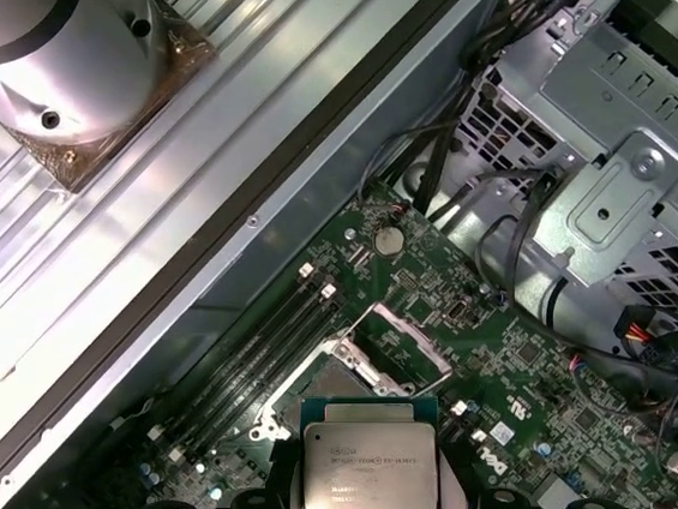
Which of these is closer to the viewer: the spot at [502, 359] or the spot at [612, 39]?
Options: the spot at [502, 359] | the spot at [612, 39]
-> the spot at [612, 39]
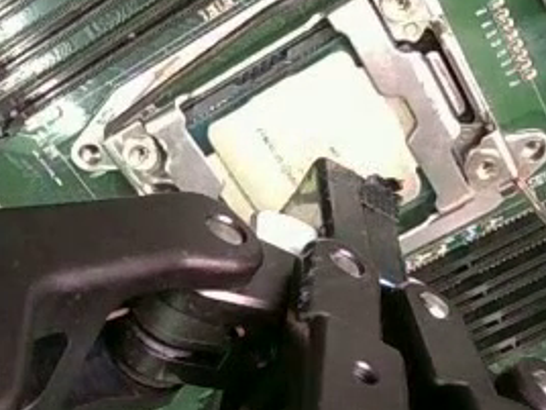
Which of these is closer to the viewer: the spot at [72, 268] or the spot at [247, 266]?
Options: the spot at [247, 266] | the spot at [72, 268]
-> the spot at [72, 268]
